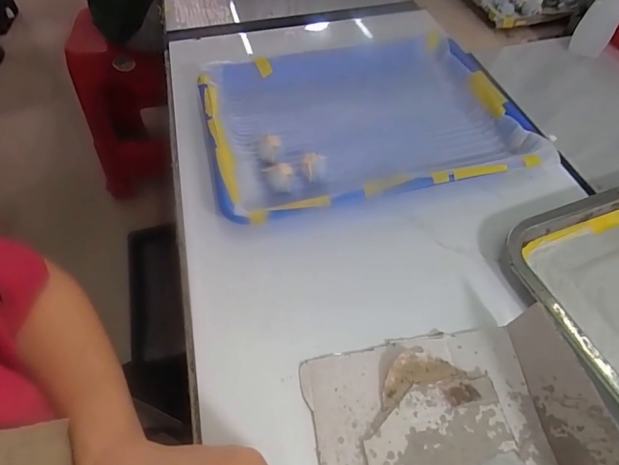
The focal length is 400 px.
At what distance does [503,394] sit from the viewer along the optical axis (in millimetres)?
286

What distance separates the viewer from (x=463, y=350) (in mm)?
309

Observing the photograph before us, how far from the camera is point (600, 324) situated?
32.3cm

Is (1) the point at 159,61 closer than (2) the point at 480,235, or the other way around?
(2) the point at 480,235

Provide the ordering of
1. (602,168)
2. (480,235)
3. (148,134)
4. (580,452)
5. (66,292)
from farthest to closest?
(148,134), (602,168), (480,235), (66,292), (580,452)

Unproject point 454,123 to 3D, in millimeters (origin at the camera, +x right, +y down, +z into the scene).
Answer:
(169, -127, 465)

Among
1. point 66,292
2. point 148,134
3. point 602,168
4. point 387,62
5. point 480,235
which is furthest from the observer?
point 148,134

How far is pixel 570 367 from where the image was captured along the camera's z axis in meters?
0.26

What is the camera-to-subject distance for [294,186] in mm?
403

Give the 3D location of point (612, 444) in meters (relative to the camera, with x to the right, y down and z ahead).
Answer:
(0.176, 0.123, 0.231)

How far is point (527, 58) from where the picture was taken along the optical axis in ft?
1.79

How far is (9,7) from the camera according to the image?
206.7cm

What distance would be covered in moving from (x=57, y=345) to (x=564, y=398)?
34.0 centimetres

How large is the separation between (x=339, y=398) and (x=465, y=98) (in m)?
0.37

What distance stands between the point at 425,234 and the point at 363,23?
0.47 metres

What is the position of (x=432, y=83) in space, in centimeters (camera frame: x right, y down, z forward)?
(15.4, -18.6, 49.7)

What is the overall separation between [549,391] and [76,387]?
0.31 metres

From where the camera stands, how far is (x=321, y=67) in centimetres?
47.8

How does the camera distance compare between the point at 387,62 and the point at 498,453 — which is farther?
the point at 387,62

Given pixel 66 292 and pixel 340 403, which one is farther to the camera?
pixel 66 292

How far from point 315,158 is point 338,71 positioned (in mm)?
147

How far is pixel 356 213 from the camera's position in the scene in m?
0.38

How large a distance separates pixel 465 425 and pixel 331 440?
0.09 metres
